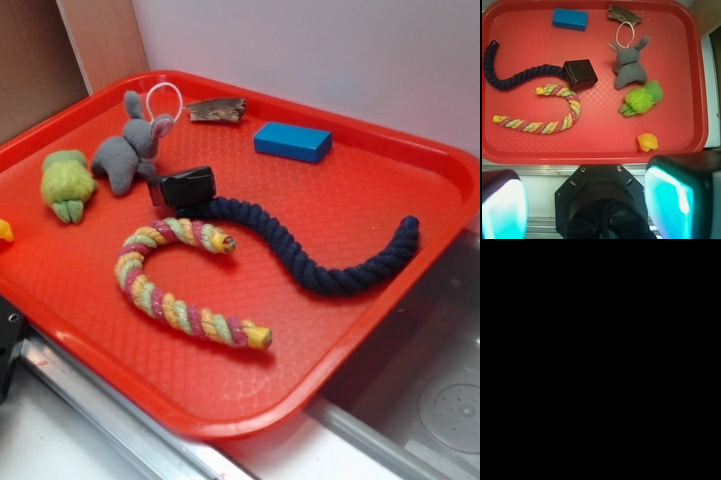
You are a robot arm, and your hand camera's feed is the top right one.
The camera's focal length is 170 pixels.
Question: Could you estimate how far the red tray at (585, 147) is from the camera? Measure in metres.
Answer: ~0.282 metres.

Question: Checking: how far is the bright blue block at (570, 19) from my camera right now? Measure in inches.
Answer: ~11.3 inches.

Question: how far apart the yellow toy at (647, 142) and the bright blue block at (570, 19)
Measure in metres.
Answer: ~0.255 metres.

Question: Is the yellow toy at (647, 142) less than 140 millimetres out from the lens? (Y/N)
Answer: N.

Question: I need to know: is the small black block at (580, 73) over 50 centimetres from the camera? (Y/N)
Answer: N.

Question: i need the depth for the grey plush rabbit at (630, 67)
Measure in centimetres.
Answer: ~27.6 centimetres.

